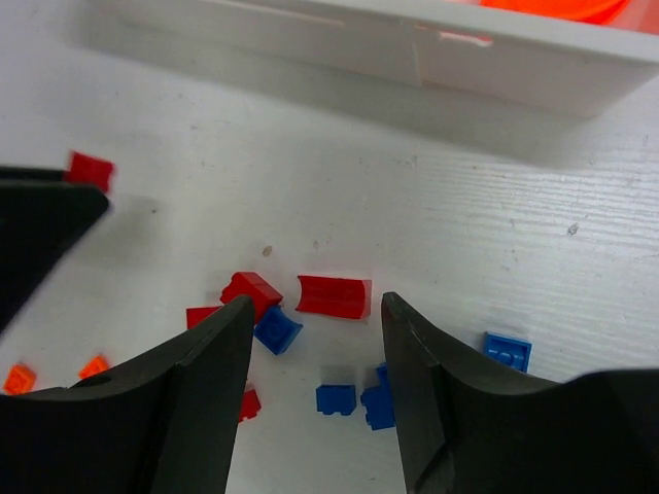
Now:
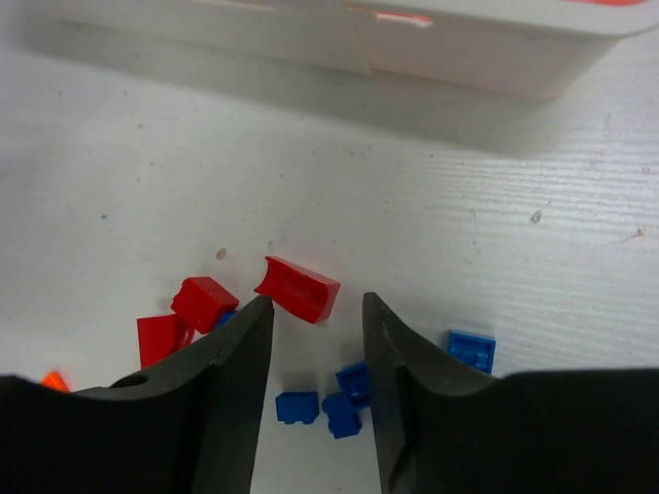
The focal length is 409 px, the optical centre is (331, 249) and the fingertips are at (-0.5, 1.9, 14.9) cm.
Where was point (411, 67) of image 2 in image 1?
[460, 82]
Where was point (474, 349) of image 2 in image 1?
[510, 351]
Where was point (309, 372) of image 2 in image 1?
[348, 366]
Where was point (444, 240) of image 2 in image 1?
[483, 247]
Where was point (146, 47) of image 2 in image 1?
[203, 51]
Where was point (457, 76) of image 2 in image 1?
[504, 92]
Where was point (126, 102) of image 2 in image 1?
[180, 103]
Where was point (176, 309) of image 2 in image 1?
[226, 301]
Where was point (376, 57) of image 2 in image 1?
[428, 71]
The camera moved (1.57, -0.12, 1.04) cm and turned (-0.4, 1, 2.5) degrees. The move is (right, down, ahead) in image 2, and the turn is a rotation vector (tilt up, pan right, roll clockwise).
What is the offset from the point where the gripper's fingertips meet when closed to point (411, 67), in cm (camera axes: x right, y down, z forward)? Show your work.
Same point in image 1: (460, 82)
Lens distortion: small
With the camera's turn undone = (460, 82) rotated by (0.4, -1, -2.5) degrees = (445, 74)
Disparity in x = 445 - 411 = 34 px
Pixels from centre = 445 - 331 = 114 px
Depth = (focal length * move right - pixels from centre * move ahead) / disparity = (409 * 1.57 - 114 * 1.04) / 34 = (642.13 - 118.56) / 34 = 523.57 / 34 = 15.4 cm
Right of the camera = (x - centre x) * depth / focal length = (411 - 331) * 15.4 / 409 = 3.0 cm
Down from the camera = (y - centre y) * depth / focal length = (67 - 249) * 15.4 / 409 = -6.9 cm
From the fingertips = (right, down, depth) - fingertips = (3.0, -6.9, 15.4) - (-0.5, 1.9, 14.9) = (3.5, -8.8, 0.5) cm
Between the fingers? no
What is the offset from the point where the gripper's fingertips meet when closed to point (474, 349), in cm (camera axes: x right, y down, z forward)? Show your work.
Same point in image 1: (510, 351)
Lens distortion: small
With the camera's turn undone = (510, 351) rotated by (0.4, -1, -2.5) degrees = (505, 340)
Disparity in x = 505 - 474 = 31 px
Pixels from centre = 505 - 331 = 174 px
Depth = (focal length * move right - pixels from centre * move ahead) / disparity = (409 * 1.57 - 174 * 1.04) / 31 = (642.13 - 180.96) / 31 = 461.17 / 31 = 14.9 cm
Right of the camera = (x - centre x) * depth / focal length = (474 - 331) * 14.9 / 409 = 5.2 cm
Down from the camera = (y - centre y) * depth / focal length = (349 - 249) * 14.9 / 409 = 3.6 cm
From the fingertips = (right, down, depth) - fingertips = (5.2, 3.6, 14.9) - (-0.5, 1.9, 14.9) = (5.7, 1.7, 0.0) cm
Between the fingers? no
